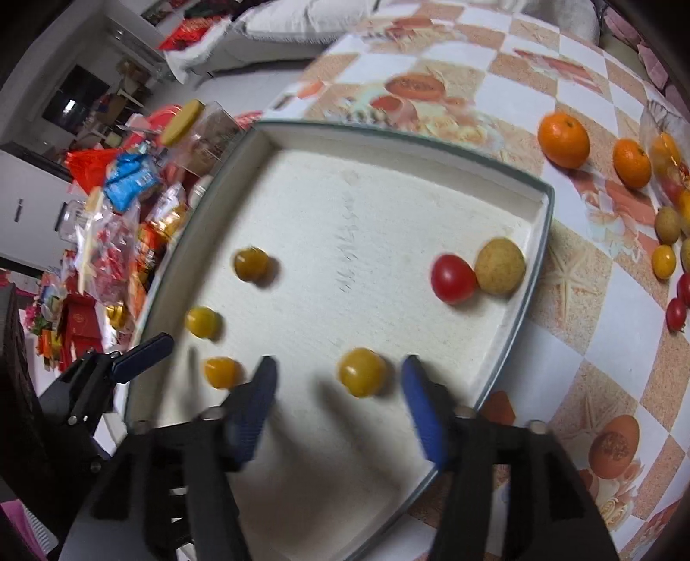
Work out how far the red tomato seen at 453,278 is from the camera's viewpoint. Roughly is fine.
The camera is separated from the red tomato seen at 453,278 by 11 cm.
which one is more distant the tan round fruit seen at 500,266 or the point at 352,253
Between the tan round fruit seen at 500,266 and the point at 352,253, the object deeper in the scene is the point at 352,253.
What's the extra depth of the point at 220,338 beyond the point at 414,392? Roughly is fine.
The front-to-back separation from the point at 414,392 back to the point at 220,338 is 8 cm.
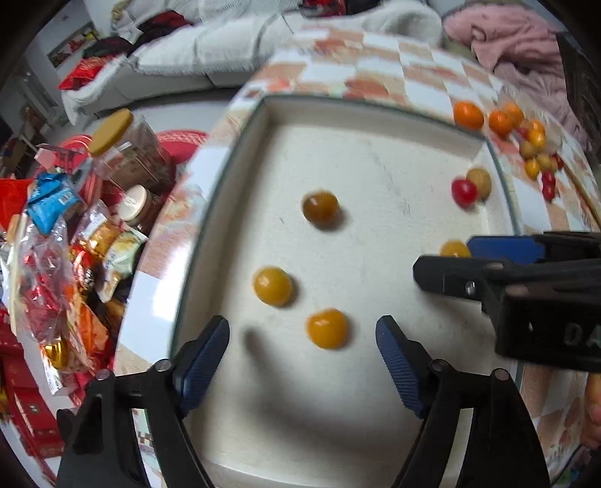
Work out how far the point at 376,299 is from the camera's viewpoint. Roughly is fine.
The camera is separated from the point at 376,299 by 13 cm.
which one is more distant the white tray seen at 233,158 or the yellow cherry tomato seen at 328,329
Between the white tray seen at 233,158 and the yellow cherry tomato seen at 328,329, the object deeper in the scene is the white tray.
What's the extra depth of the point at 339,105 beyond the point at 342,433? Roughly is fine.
The front-to-back separation from the point at 342,433 back to the point at 339,105 is 5 cm.
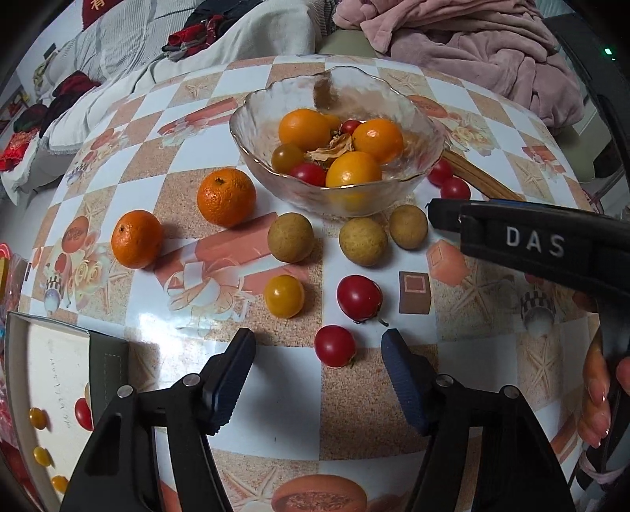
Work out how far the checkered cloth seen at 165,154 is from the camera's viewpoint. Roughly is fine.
The camera is separated from the checkered cloth seen at 165,154 by 18 cm.
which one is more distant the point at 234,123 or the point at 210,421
Between the point at 234,123 and the point at 210,421, the object deeper in the scene is the point at 234,123.
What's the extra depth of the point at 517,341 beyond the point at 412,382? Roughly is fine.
The front-to-back separation from the point at 412,382 back to the point at 517,341 is 5 cm.
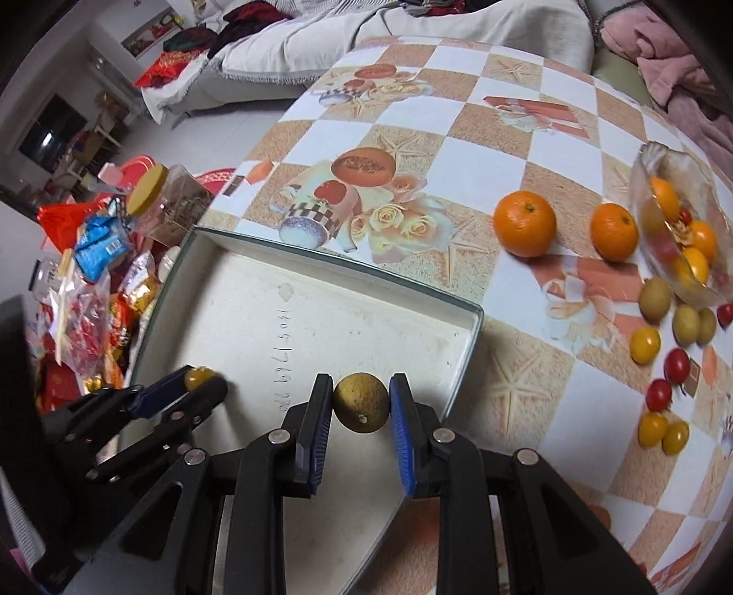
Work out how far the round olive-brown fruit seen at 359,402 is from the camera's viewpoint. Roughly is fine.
The camera is separated from the round olive-brown fruit seen at 359,402 by 11 cm.
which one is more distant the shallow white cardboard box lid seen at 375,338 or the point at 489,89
Between the shallow white cardboard box lid seen at 375,338 and the point at 489,89, the object deeper in the scene is the point at 489,89.
